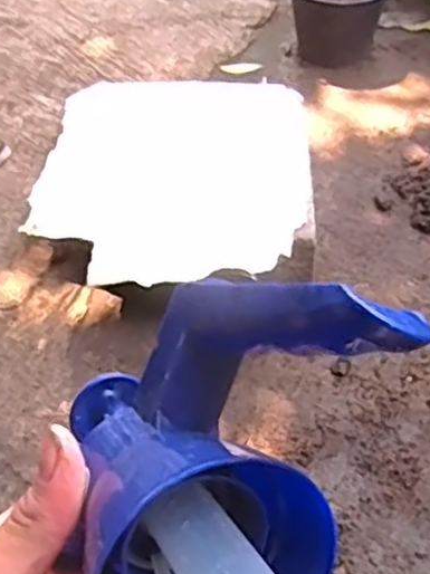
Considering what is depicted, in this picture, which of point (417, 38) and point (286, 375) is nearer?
point (286, 375)

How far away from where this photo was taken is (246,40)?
1415mm

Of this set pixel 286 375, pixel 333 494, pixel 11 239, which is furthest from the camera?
pixel 11 239

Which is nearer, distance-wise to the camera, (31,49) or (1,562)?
(1,562)

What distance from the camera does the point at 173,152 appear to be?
3.525ft

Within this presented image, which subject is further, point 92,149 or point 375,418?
point 92,149

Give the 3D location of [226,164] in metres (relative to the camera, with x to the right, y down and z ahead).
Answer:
(0.015, -0.167, 1.032)

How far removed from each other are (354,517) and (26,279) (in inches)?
20.68

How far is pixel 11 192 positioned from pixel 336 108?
54.3 centimetres

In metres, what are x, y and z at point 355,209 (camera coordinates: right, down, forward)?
(0.201, -0.110, 1.078)

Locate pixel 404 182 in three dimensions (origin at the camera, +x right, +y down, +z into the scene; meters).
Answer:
(0.279, -0.153, 1.111)

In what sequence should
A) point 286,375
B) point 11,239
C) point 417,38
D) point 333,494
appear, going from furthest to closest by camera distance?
point 417,38
point 11,239
point 286,375
point 333,494

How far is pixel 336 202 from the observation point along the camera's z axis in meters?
1.089

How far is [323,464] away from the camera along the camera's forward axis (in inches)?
31.25

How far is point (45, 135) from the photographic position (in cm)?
124.6

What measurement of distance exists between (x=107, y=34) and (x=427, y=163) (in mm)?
683

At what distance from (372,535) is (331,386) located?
181 mm

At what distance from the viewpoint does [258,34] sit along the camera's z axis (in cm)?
143.1

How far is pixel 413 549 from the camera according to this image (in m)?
0.733

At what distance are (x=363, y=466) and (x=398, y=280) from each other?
0.283 metres

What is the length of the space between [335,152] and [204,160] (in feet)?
0.778

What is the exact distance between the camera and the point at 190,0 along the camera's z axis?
1.512m

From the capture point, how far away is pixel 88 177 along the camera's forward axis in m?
1.047
